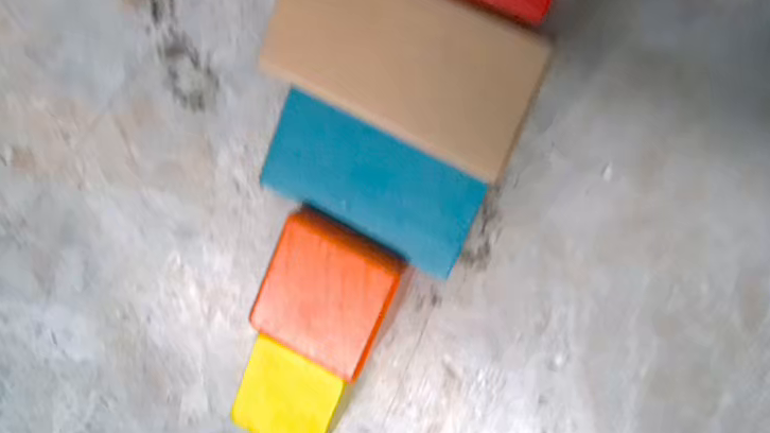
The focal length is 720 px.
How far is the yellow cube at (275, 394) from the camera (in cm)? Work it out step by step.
Real size: about 2.5 cm
Endpoints: (243, 378), (332, 422)
Size in the image = sqrt((332 - 243)^2 + (422 - 378)^2) = 99 px
Depth = focal length * real size / size in the image = 720 * 2.5 / 99 = 18.2 cm
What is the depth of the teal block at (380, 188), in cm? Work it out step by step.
Real size: about 4.9 cm
Endpoints: (274, 134), (468, 234)
Size in the image = sqrt((468 - 274)^2 + (234 - 134)^2) = 218 px
Depth = focal length * real size / size in the image = 720 * 4.9 / 218 = 16.2 cm
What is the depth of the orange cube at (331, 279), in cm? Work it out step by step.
Real size: about 3.0 cm
Endpoints: (296, 351), (355, 233)
Size in the image = sqrt((355 - 296)^2 + (351 - 233)^2) = 132 px
Depth = focal length * real size / size in the image = 720 * 3.0 / 132 = 16.4 cm
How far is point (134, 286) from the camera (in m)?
0.206
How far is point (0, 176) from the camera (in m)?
0.210
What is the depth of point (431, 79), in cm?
15.2
